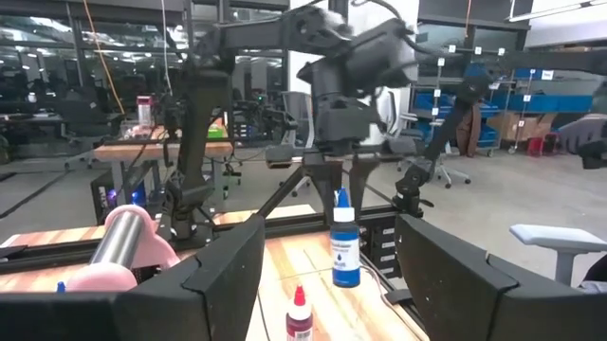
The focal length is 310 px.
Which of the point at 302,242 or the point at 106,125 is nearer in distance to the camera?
the point at 302,242

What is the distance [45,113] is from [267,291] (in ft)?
15.018

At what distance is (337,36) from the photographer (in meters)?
0.372

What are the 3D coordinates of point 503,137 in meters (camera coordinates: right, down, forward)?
(3.179, -0.570, 4.894)

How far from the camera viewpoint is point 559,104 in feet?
14.955

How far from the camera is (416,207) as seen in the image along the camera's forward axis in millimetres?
860

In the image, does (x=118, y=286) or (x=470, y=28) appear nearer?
(x=118, y=286)

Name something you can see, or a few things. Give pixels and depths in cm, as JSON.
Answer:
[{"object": "pink grater", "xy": [119, 256], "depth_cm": 20.6}]

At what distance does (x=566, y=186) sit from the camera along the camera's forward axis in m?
3.631

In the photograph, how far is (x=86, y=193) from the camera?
329.6 cm

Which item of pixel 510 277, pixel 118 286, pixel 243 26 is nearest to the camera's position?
pixel 510 277

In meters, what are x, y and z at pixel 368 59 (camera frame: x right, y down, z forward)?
(0.075, -0.135, 0.363)

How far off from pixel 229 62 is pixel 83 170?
4.563m

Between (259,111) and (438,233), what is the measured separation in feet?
6.998

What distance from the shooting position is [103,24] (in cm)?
370.1

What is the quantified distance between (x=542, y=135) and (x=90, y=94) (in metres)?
6.531

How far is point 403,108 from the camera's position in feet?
14.269

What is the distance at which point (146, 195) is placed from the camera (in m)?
2.620
